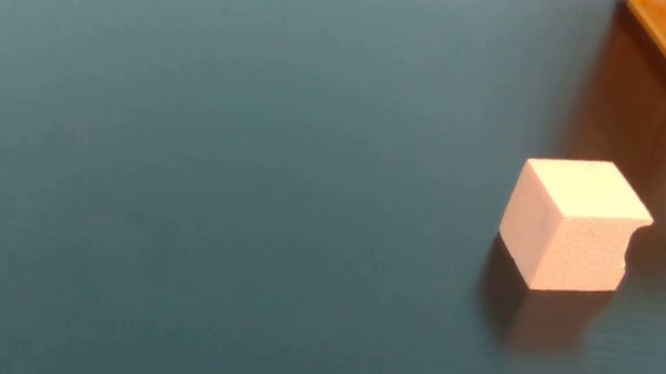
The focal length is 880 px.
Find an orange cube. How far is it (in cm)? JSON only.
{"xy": [574, 214], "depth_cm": 32.1}
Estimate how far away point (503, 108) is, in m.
0.450
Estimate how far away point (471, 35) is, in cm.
51.2
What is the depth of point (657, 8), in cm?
54.8
